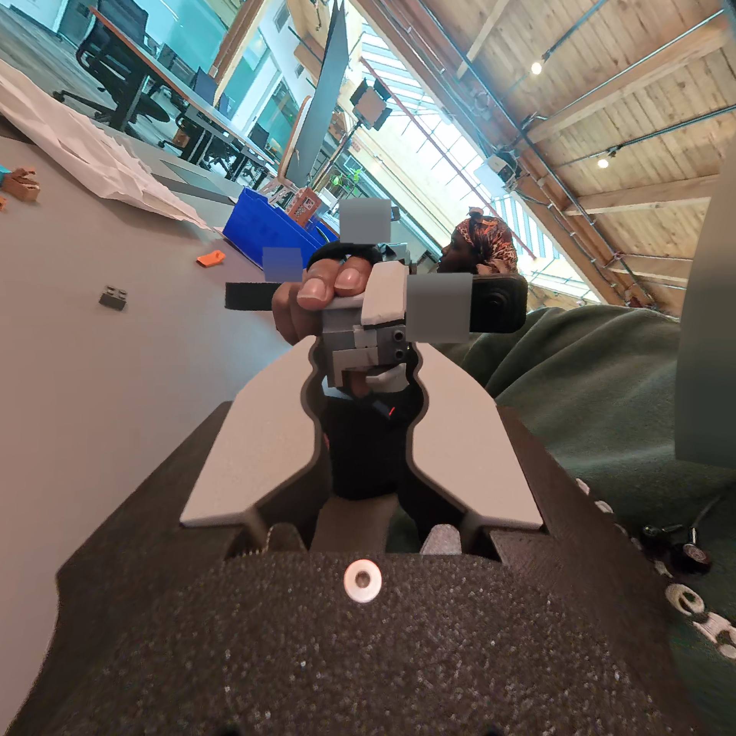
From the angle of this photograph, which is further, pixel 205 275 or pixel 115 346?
pixel 205 275

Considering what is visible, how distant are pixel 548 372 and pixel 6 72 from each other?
28.43 inches

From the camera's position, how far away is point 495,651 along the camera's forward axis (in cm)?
4.2

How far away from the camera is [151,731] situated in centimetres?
3.6

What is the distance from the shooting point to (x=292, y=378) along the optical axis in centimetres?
10.2

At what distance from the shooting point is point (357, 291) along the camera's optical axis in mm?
155

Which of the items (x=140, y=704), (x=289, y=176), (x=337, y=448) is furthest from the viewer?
(x=289, y=176)

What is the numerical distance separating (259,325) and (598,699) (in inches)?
17.23

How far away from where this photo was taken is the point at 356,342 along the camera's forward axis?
0.423 feet

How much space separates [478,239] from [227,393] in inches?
53.88

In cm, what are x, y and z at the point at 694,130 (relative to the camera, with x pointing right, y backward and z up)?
(286.1, -270.6, 208.1)

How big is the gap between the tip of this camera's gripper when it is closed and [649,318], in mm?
289

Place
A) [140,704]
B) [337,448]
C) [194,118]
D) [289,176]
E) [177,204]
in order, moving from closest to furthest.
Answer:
[140,704]
[337,448]
[177,204]
[289,176]
[194,118]

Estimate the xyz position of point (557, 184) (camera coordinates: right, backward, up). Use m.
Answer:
(2.840, -4.635, 2.759)

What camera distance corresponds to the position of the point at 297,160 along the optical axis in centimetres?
96.0

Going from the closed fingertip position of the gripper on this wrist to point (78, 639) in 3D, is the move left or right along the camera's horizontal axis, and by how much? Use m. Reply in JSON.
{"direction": "left", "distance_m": 0.041}

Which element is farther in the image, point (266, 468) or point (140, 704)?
point (266, 468)

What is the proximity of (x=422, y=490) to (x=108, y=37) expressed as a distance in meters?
3.93

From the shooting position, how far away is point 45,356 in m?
0.19

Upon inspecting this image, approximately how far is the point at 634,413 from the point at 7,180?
540mm

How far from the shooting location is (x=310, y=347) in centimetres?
11.9

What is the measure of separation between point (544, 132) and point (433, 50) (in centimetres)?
185.3

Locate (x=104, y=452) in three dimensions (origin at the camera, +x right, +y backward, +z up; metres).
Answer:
(-0.148, -0.173, -0.047)

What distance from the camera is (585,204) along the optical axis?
4364mm

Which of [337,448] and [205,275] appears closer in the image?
[337,448]

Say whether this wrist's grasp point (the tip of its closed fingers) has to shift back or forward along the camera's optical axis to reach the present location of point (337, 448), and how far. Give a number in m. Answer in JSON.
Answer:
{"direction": "forward", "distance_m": 0.158}

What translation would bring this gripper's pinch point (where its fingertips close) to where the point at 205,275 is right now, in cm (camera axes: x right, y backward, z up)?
(-22.2, -28.0, 11.7)
